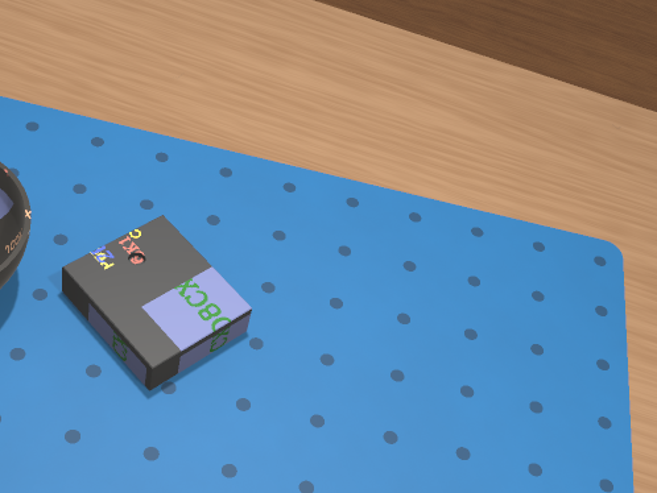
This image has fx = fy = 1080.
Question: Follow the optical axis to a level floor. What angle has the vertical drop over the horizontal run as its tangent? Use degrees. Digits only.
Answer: 49

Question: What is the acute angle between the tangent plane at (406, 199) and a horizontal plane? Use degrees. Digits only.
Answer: 2

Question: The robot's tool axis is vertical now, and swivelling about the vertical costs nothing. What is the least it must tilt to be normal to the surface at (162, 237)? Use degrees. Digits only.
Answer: 0

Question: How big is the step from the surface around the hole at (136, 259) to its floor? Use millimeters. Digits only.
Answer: 4

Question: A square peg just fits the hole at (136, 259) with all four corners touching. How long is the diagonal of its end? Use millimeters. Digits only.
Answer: 9

